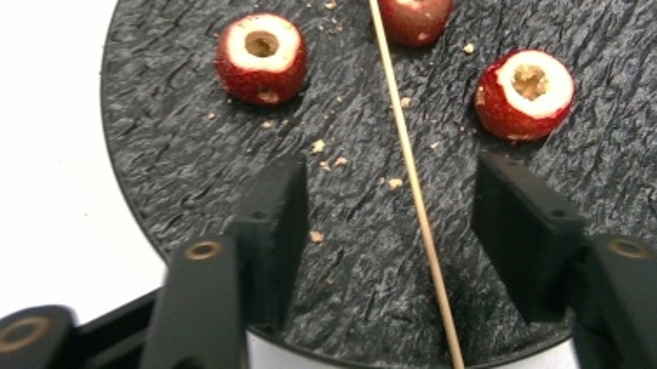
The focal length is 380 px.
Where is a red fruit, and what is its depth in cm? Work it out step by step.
Pixel: (261, 47)
Endpoints: (261, 14), (261, 105)
Size in the image = 105 - 14 = 91 px
True size ≈ 3.0 cm
Depth = focal length * true size / size in the image = 380 * 3.0 / 91 = 12.5 cm
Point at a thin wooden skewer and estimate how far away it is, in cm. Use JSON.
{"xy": [386, 54], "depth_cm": 13.9}
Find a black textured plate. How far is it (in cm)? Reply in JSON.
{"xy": [581, 6], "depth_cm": 14.9}
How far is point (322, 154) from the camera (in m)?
0.13
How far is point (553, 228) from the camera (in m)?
0.07
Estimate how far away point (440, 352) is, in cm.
10.5
